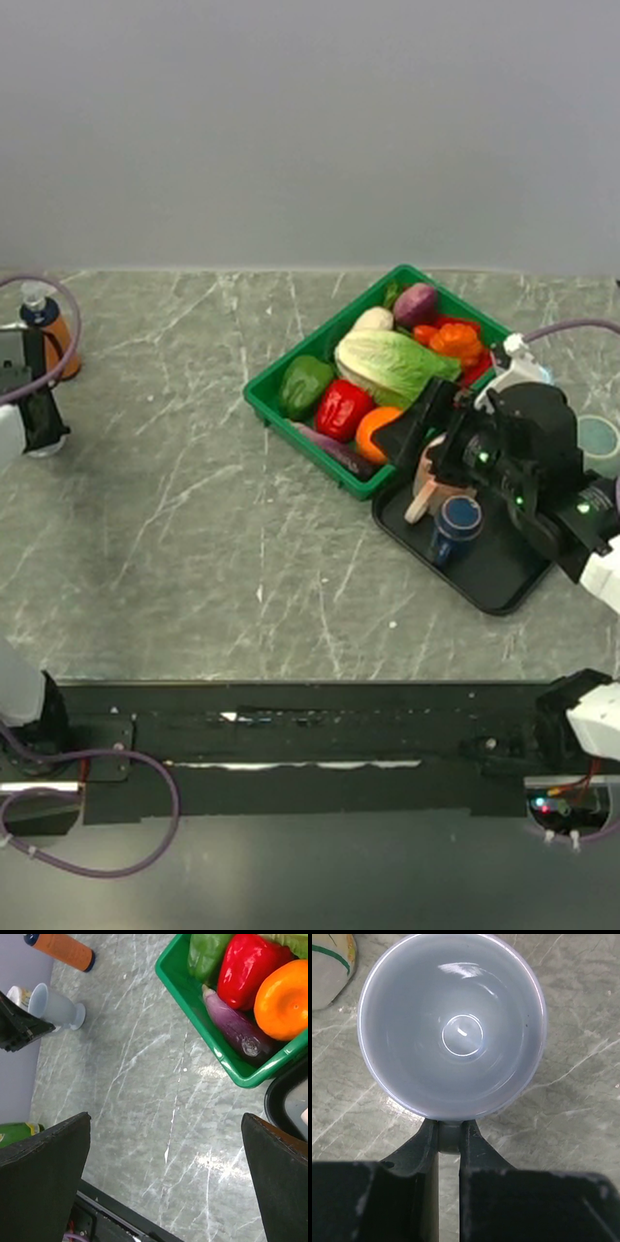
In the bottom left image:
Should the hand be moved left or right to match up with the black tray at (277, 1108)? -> right
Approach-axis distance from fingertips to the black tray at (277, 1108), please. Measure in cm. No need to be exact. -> approximately 10 cm
